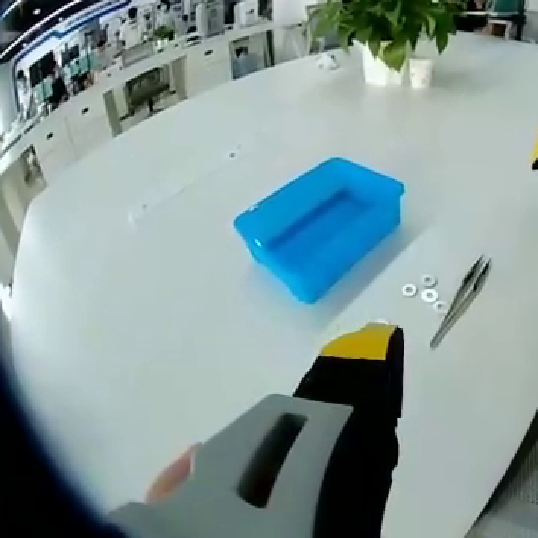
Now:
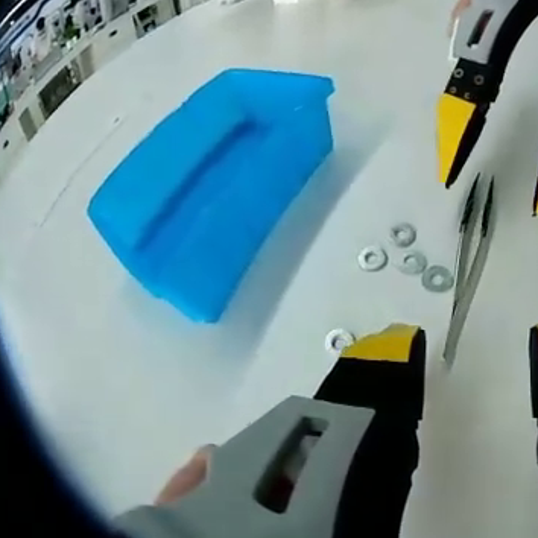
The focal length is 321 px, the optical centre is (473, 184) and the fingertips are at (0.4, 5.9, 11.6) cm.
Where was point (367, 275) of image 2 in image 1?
[404, 298]
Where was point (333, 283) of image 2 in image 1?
[385, 298]
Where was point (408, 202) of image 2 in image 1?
[437, 264]
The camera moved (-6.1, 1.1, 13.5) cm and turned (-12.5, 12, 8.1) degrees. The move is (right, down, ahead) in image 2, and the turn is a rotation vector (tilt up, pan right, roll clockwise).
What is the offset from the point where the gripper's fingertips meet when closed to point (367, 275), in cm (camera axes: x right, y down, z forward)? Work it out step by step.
Match in image 1: (404, 298)
Lens distortion: too large to triangulate
Depth by eye: about 15.5 cm
Right of the camera: about -5.5 cm
Down from the camera: about 4.7 cm
From the fingertips = (right, down, depth) - fingertips = (-5.5, 4.7, 15.5) - (0.4, 5.9, 11.6) = (-5.9, -1.2, 3.9) cm
Between the fingers? no
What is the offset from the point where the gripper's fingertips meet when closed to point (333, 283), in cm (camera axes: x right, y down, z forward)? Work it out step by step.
Match in image 1: (385, 298)
Lens distortion: too large to triangulate
Depth by eye: about 14.8 cm
Right of the camera: about -7.2 cm
Down from the camera: about 5.1 cm
From the fingertips = (right, down, depth) - fingertips = (-7.2, 5.1, 14.8) - (0.4, 5.9, 11.6) = (-7.6, -0.8, 3.2) cm
Between the fingers? no
